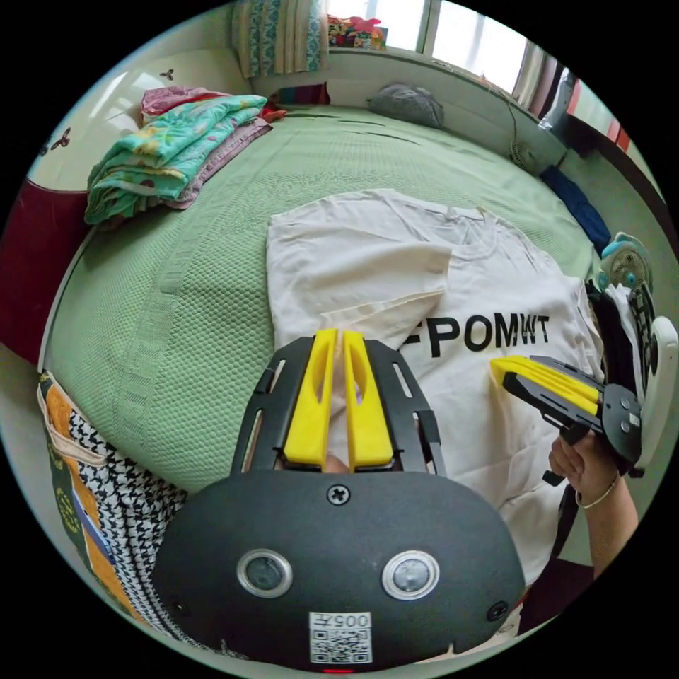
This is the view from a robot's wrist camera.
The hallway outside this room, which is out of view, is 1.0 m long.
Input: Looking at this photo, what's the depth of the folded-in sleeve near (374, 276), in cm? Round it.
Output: 20 cm
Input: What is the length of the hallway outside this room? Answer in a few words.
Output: 1.0 m
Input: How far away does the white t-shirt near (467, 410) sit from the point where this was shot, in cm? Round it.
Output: 18 cm
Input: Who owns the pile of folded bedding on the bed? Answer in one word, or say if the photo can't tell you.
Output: Unknown
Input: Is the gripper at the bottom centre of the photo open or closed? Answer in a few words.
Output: Nearly closed
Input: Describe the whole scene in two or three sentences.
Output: A bed with a green textured cover fills most of a room, with a white lettered T-shirt spread on it and folded bedding near the far left corner. Two black grippers with yellow fingers are over the shirt, and a hand is holding the one on the right. A patterned curtain and bright windows are at the back.
